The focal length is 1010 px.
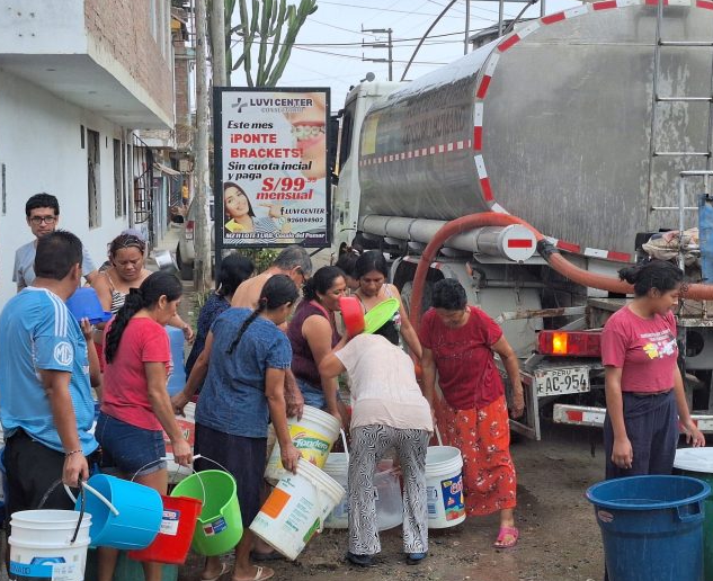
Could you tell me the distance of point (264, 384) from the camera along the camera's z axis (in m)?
4.86

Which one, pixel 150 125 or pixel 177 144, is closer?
pixel 150 125

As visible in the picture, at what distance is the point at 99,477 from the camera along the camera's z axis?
4.06m

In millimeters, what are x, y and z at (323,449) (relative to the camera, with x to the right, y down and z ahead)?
(-174, 848, 5368)

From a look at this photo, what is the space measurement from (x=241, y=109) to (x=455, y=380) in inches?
178

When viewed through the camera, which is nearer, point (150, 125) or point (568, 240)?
point (568, 240)

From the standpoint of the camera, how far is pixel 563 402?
677 cm

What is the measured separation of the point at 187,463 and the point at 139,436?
0.25 m

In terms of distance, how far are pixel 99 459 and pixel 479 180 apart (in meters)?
3.90

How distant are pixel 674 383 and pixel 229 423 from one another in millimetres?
2129

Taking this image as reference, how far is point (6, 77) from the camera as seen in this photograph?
347 inches

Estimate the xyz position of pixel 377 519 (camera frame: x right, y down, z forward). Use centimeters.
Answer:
(12, 129, 567)

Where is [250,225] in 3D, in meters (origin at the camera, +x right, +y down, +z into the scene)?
(-1.00, -0.61, 9.55)

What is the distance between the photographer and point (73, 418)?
155 inches

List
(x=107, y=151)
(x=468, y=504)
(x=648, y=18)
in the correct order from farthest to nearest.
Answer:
(x=107, y=151) > (x=648, y=18) > (x=468, y=504)

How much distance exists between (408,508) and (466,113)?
3.44 meters

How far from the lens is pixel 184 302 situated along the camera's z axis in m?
16.9

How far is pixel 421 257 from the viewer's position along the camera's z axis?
8.84 metres

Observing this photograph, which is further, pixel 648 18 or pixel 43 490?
pixel 648 18

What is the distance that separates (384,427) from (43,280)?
191cm

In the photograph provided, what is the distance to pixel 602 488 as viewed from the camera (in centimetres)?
434

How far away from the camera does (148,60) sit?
564 inches

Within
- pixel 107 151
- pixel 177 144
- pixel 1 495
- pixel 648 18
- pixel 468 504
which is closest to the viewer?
pixel 1 495
